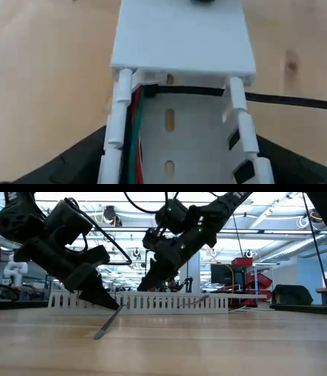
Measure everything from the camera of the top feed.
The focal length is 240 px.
how much distance between gripper fingers and the flat white cover at <182, 30>
Tell me briefly.
Answer: Close to 5 cm.
tool tip to the slotted channel at <189, 146>, distance please
Tell me briefly.
Answer: Approximately 1 cm.
